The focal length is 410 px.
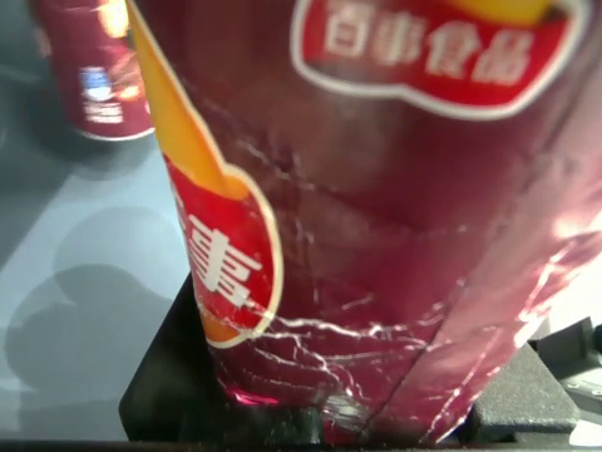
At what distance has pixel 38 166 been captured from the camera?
26.1 cm

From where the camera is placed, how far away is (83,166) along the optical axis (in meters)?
0.272

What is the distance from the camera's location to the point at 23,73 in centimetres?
29.6

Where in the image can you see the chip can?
[414, 251]

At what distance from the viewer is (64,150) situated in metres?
0.276

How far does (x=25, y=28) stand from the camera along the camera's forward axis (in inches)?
12.57

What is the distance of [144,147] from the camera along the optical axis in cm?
29.9

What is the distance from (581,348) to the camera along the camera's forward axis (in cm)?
30.2

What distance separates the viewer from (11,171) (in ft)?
0.828
